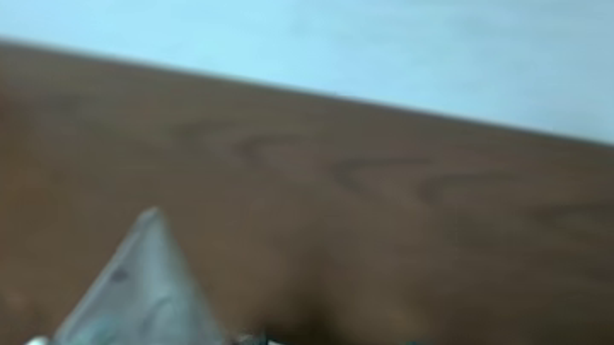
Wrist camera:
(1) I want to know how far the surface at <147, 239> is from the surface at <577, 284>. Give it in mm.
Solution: My estimate is 340mm.
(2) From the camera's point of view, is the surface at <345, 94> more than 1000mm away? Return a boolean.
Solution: false
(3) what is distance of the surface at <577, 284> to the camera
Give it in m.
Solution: Approximately 0.434m.
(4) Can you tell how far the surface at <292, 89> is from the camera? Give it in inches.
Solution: It's 26.2in away.
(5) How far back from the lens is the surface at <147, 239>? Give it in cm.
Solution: It's 27.9cm away.
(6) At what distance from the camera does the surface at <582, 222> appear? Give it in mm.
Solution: Roughly 470mm.
